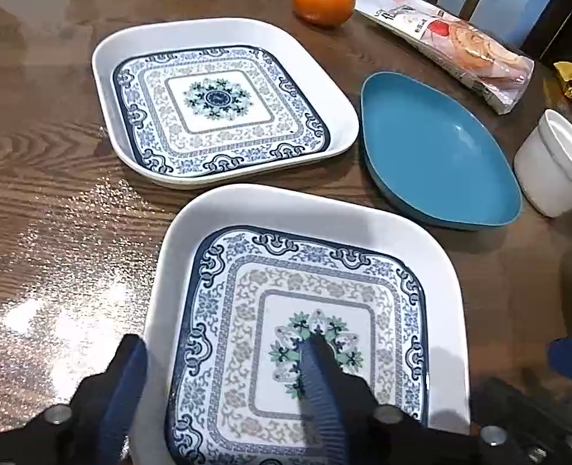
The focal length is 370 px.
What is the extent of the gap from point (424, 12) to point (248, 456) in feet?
1.527

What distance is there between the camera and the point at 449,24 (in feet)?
1.058

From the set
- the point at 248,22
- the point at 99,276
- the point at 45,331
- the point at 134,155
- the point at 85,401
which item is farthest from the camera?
the point at 248,22

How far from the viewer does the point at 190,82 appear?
22.2cm

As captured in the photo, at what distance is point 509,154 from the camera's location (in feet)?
0.992

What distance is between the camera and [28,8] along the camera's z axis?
9.71 inches

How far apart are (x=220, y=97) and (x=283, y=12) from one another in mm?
167

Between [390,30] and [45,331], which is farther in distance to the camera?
[390,30]

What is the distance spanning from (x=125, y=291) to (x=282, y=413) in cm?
8.6

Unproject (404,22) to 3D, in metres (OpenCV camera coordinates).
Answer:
(0.132, -0.219, 0.329)

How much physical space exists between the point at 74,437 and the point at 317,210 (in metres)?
0.144

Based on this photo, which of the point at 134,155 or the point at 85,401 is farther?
the point at 134,155

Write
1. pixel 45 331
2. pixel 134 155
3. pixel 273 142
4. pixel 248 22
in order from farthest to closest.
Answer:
pixel 248 22, pixel 273 142, pixel 134 155, pixel 45 331

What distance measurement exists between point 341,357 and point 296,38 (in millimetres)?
264

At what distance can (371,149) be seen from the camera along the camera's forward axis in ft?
0.763

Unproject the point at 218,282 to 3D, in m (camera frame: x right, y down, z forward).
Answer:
(-0.030, 0.022, 0.160)

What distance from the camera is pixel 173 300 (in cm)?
14.5

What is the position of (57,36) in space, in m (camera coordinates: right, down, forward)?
(-0.180, -0.166, 0.228)

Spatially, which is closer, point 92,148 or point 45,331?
point 45,331

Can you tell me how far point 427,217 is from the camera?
7.69 inches

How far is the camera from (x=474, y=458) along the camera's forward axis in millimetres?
65

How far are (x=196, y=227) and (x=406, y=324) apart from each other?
0.373 ft

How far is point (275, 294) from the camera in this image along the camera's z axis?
0.165 meters
